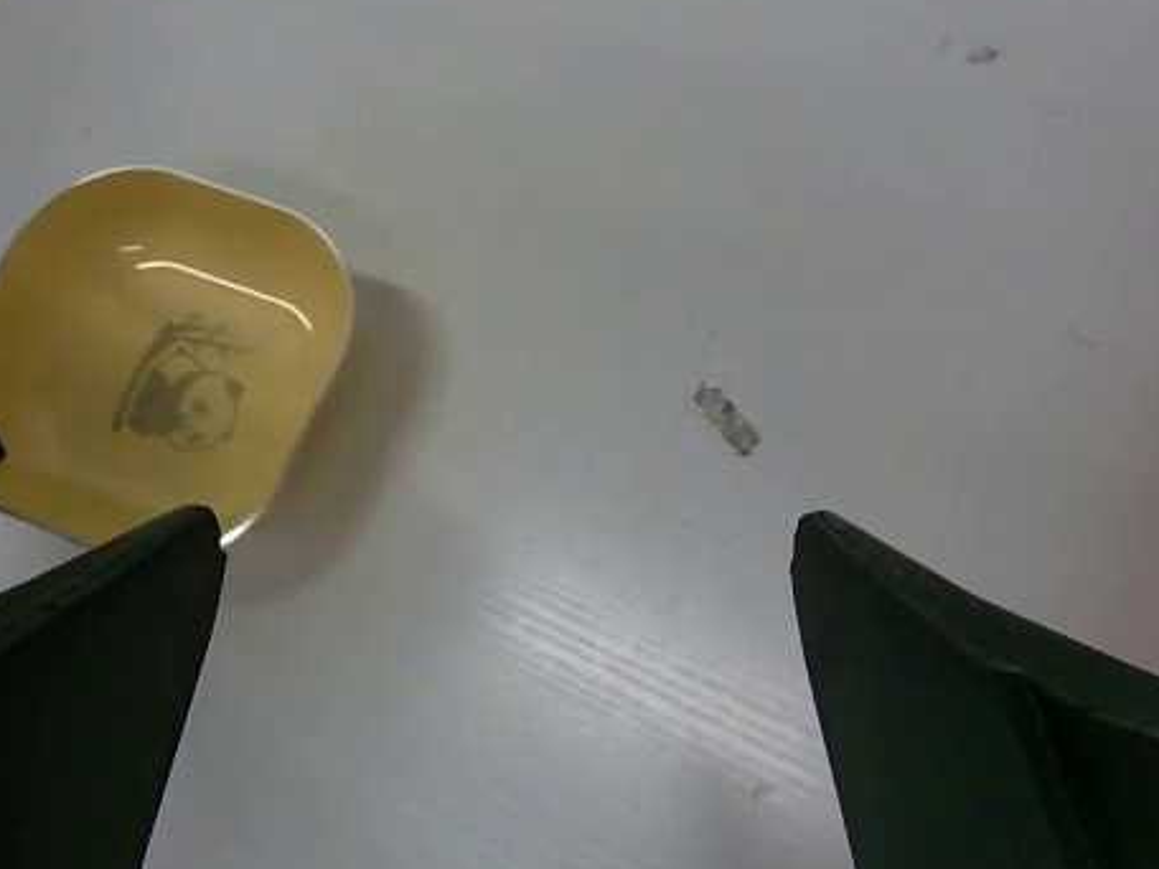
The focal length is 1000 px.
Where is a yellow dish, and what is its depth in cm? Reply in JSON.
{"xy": [148, 349], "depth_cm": 39.6}
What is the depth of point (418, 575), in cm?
36.3
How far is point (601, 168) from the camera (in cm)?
40.4
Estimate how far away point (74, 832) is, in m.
0.104
